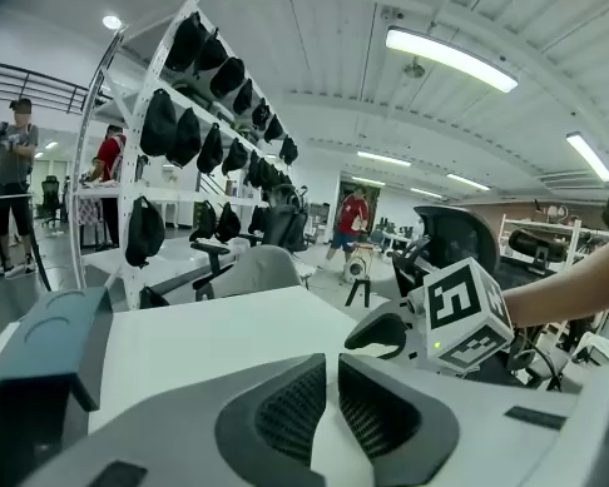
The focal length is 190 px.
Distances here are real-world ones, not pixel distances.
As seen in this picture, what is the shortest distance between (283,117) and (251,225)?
3.162 metres

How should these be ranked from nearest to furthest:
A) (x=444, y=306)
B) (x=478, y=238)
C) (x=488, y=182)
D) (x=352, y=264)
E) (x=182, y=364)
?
(x=444, y=306), (x=182, y=364), (x=478, y=238), (x=352, y=264), (x=488, y=182)

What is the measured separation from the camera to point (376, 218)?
4.509 m

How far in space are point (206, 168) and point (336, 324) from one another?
1021 millimetres

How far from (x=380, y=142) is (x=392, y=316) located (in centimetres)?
463.8

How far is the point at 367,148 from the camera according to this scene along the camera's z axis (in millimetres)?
4214

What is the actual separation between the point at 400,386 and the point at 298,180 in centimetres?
497.2

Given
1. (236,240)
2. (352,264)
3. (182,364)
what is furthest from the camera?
(352,264)

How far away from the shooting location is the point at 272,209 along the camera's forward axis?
1.038 metres

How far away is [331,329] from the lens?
399 mm

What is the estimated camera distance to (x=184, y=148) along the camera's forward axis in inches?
29.64

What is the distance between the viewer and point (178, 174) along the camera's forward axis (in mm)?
3659

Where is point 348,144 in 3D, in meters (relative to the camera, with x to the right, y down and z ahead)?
(1.036, -2.475, 4.380)

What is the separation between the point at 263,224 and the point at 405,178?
3.982 m

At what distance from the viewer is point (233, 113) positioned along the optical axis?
1.331m

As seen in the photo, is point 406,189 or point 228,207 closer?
point 228,207

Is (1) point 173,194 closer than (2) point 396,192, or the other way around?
(1) point 173,194

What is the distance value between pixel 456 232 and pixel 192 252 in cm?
135.7

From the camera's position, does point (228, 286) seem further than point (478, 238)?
Yes

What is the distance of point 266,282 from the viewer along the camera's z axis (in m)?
1.055

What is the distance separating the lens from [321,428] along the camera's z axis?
6.82 inches

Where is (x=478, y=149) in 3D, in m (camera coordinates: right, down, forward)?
(3.136, -1.876, 2.517)

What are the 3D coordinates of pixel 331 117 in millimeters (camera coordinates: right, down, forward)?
(446, -2433, 3298)
